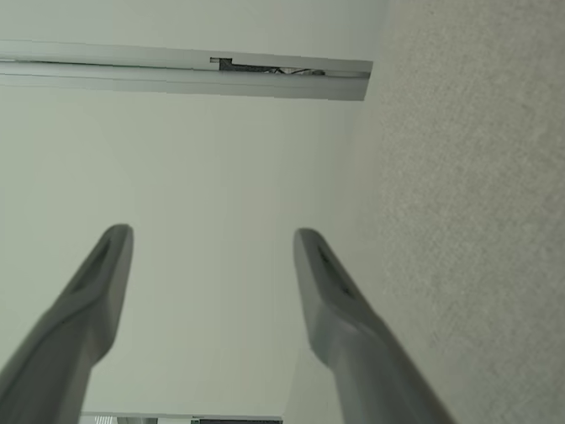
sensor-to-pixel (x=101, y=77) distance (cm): 64.9
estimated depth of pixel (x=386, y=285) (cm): 32.1
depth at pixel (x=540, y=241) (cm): 18.5
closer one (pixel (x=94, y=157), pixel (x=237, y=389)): pixel (x=94, y=157)
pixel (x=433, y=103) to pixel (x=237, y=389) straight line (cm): 104.0
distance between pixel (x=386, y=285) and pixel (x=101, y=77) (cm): 57.1
